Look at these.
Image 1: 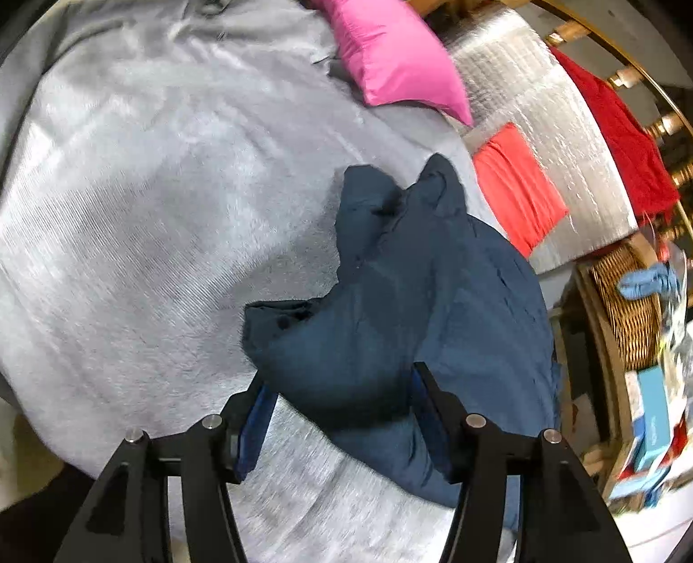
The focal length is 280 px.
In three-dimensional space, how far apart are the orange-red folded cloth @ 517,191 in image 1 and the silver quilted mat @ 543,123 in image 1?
310mm.
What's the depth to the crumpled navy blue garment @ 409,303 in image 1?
143mm.
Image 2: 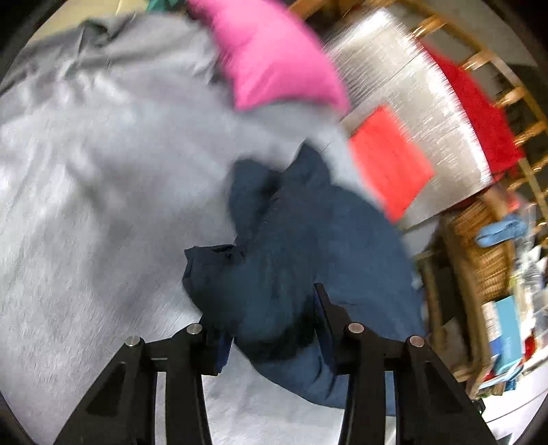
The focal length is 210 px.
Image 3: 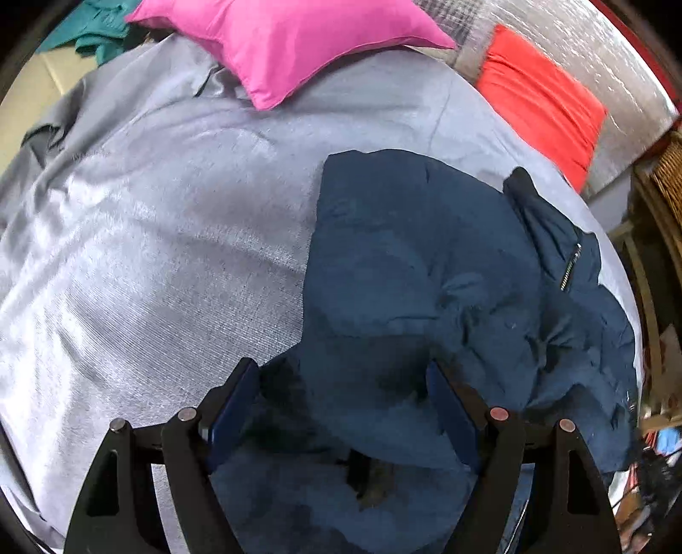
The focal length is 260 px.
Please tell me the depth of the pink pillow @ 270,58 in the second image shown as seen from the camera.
237mm.
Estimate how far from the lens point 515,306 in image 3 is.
149mm.
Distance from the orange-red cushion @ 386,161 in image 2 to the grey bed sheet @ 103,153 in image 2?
826mm.
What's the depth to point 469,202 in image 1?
529mm.
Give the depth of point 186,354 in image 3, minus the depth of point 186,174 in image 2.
-67mm.
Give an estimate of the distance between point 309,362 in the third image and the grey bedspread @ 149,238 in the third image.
129mm.
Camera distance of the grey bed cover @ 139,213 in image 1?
121mm.
